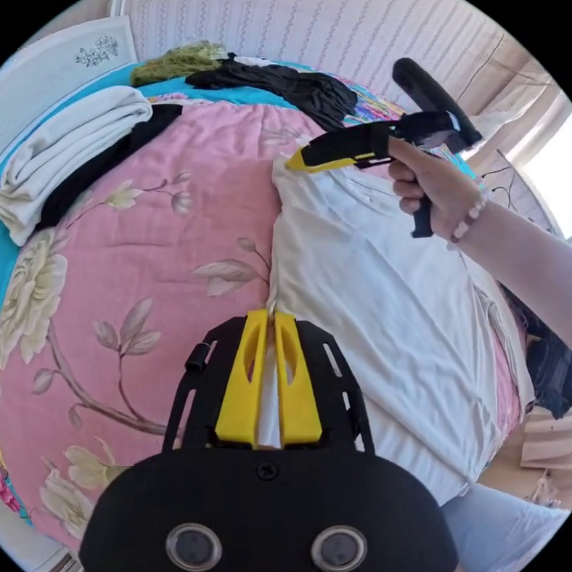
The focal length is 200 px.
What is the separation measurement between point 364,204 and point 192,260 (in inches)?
11.38

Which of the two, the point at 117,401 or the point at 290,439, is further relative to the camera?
the point at 117,401

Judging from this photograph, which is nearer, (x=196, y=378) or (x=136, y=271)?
(x=196, y=378)

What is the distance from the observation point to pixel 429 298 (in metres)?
0.271

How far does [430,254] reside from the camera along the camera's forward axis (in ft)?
1.092

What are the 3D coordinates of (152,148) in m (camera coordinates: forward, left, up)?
(0.262, 0.221, 0.243)

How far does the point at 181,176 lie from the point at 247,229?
136mm

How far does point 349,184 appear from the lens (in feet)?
1.103

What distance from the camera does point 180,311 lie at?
17.4 cm

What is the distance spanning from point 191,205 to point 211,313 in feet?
0.472

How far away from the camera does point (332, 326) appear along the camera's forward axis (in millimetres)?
210

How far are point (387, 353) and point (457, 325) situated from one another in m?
0.185

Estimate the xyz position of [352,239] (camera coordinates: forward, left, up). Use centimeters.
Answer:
(27.6, -9.2, 6.5)

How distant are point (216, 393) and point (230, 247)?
173 mm

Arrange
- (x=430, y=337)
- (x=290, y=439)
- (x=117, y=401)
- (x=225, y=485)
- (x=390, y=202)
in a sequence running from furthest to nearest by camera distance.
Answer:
(x=390, y=202), (x=430, y=337), (x=117, y=401), (x=290, y=439), (x=225, y=485)

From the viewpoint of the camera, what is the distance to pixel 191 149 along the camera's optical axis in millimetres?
275

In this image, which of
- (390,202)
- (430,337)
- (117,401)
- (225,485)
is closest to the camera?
(225,485)

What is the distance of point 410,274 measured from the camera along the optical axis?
279mm

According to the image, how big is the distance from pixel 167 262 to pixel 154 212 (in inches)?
3.13

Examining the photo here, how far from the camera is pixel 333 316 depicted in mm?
217

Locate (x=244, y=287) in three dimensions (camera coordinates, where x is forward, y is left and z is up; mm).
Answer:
(200, 40, -1)

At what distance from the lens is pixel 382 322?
22.7 centimetres
